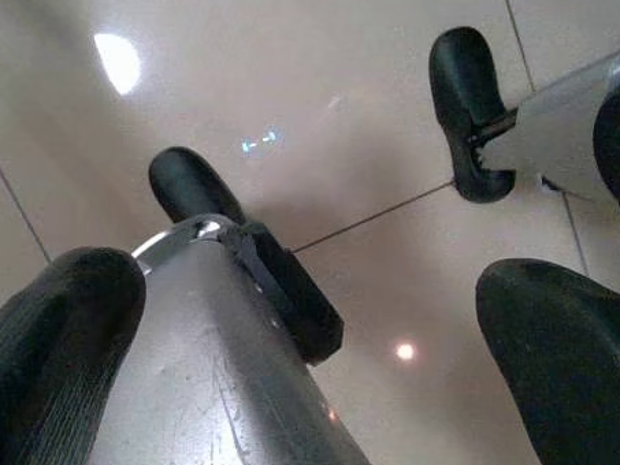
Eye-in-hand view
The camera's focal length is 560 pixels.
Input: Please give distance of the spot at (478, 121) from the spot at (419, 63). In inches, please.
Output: 3.5 in.
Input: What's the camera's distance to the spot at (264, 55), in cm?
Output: 59.7 cm.
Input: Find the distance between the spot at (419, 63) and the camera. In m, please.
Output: 0.618 m.
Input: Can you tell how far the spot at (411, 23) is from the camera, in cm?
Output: 60.7 cm.
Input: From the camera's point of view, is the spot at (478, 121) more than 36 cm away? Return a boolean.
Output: True
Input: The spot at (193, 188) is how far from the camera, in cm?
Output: 59.0 cm.
